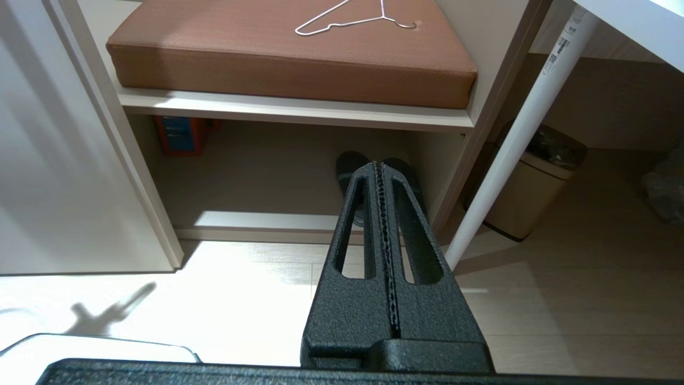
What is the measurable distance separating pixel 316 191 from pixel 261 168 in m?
0.185

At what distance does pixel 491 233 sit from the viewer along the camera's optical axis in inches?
39.57

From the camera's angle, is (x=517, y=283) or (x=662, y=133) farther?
(x=662, y=133)

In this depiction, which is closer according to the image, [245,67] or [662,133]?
[245,67]

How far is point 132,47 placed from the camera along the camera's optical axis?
1.965 feet

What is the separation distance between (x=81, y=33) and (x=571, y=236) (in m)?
1.245

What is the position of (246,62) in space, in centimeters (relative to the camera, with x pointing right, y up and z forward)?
(-17.1, 23.8, 62.4)

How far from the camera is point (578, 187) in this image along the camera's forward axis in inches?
45.65

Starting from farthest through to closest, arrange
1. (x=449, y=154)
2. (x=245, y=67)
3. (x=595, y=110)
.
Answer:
(x=595, y=110) > (x=449, y=154) > (x=245, y=67)

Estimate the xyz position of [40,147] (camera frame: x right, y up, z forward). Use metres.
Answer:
(-0.495, 0.075, 0.564)

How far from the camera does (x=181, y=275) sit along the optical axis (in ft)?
2.798

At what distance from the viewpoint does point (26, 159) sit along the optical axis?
1.892 feet

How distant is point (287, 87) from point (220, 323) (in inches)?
21.52

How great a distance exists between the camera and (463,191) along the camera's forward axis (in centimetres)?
104.3

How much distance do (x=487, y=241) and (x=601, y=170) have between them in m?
0.629

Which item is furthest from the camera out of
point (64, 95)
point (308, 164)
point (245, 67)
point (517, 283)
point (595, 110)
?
point (595, 110)

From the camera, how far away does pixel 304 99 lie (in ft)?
2.222

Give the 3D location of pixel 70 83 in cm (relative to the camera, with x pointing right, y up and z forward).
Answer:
(-38.8, 15.9, 49.1)

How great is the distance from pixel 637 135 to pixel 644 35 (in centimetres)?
134.4

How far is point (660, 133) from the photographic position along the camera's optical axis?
1307mm

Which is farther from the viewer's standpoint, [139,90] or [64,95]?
[139,90]

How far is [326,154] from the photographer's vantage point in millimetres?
1088

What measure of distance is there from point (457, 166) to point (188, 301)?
2.278 ft
